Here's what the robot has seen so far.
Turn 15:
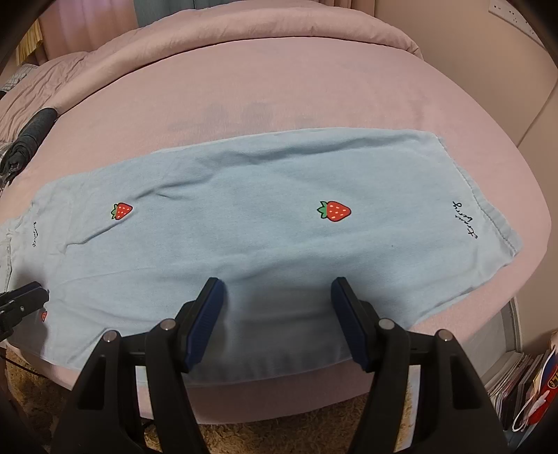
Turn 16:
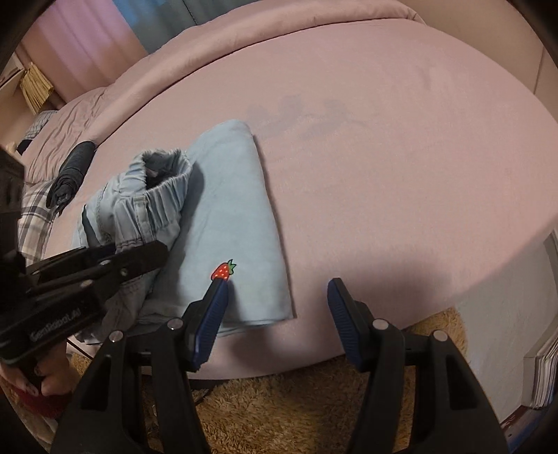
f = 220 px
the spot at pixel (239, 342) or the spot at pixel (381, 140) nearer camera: The spot at pixel (239, 342)
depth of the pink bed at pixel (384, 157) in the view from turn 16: 15.5 cm
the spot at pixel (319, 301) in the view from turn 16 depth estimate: 12.9 cm
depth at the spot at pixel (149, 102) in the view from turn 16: 48.4 cm
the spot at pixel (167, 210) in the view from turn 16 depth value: 14.0 cm
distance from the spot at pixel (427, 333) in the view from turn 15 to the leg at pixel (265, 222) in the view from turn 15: 13.1 cm
